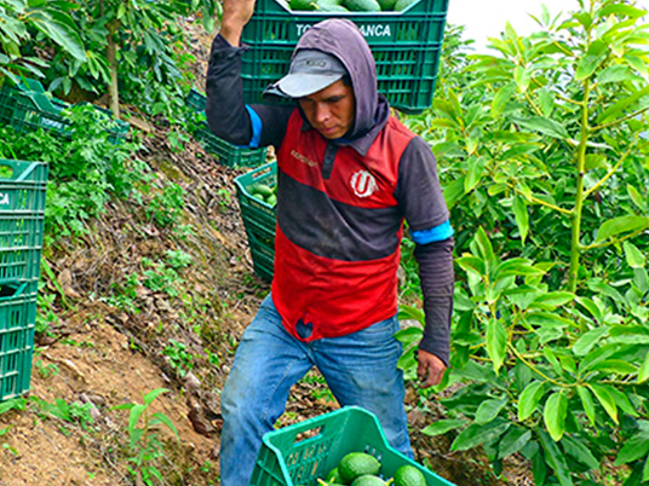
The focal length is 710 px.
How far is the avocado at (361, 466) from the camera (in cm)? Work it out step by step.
Endpoints: (339, 476), (380, 463)
Actual size ≈ 14.0 cm
Apparent size = √((380 − 339)² + (476 − 463)²) = 43 px
Depth = focal length × actual size / apparent size = 710 × 14.0 / 43 = 231.2 cm
